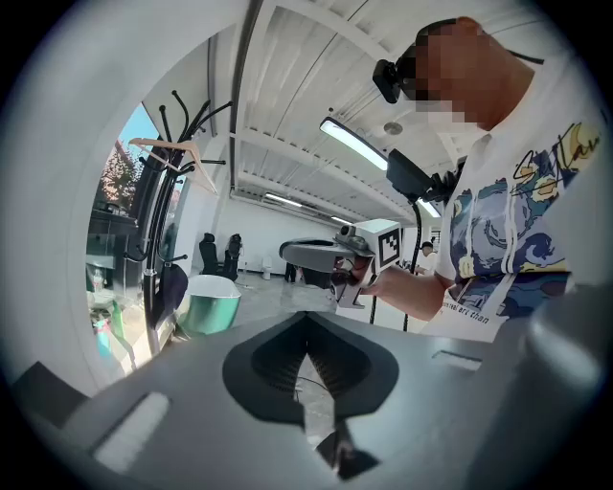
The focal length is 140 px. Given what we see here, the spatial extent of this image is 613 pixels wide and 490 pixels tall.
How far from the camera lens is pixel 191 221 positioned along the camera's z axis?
1643 mm

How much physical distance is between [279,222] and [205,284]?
337.9 cm

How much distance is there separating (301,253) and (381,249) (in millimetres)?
114

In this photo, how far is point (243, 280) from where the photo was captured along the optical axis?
363.9 cm

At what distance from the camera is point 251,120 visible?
5.532 feet

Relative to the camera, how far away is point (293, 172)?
9.982ft

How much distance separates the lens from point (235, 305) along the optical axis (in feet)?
3.82

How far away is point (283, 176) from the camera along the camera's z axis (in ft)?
10.94

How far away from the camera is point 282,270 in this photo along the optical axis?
187.81 inches

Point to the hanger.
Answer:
(169, 151)

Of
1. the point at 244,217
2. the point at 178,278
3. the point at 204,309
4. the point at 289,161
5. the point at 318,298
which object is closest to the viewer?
the point at 178,278

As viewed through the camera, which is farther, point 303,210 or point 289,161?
point 303,210

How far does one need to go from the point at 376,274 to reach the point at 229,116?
2.32m

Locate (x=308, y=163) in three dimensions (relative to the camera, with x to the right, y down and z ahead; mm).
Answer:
(29, -1397, 2397)

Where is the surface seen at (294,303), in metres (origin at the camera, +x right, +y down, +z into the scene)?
(-0.269, 1.322, 2.899)

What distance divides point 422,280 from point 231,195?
188.16 inches

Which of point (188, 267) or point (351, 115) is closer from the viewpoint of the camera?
point (351, 115)

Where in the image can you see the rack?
(154, 255)

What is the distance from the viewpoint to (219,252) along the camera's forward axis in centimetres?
396.2
